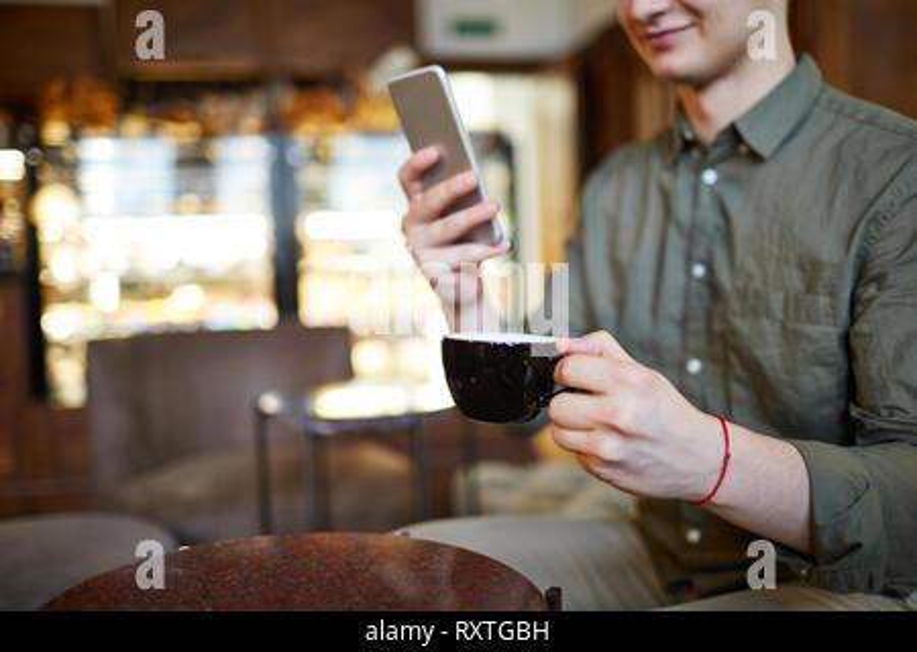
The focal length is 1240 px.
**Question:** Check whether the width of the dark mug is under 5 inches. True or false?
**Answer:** true

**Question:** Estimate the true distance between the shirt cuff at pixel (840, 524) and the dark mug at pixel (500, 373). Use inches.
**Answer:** ~10.8 inches

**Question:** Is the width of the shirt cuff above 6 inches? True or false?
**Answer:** false

